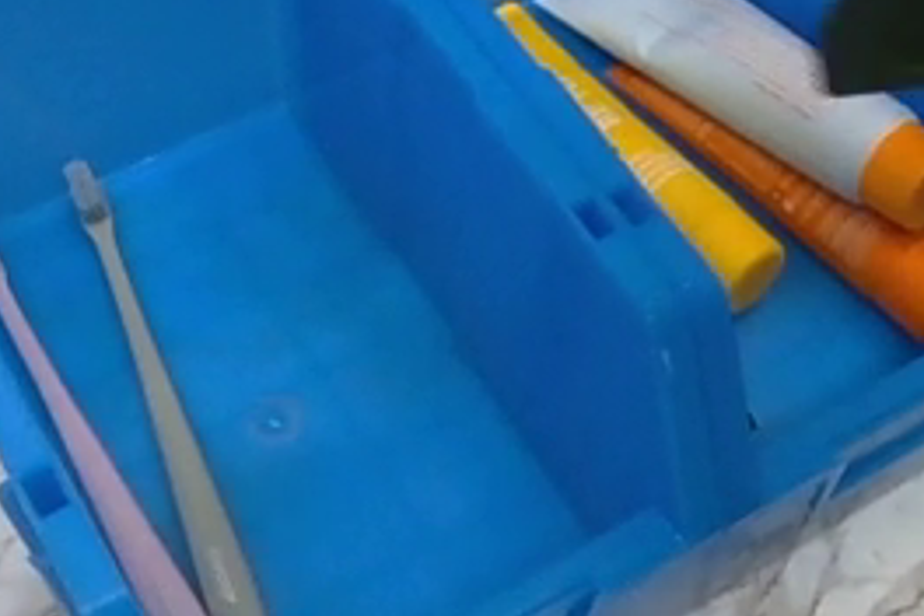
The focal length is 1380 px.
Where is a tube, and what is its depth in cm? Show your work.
Position in the image: (642, 5)
Endpoints: (728, 128), (789, 34)
Apparent span = √((789 − 728)² + (128 − 34)²) = 112 px
Physical span ≈ 3.5 cm
Depth = focal length × physical span ÷ apparent span = 1380 × 3.5 ÷ 112 = 43.1 cm
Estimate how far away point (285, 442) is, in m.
0.417
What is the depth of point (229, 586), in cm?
38.8
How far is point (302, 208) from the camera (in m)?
0.453
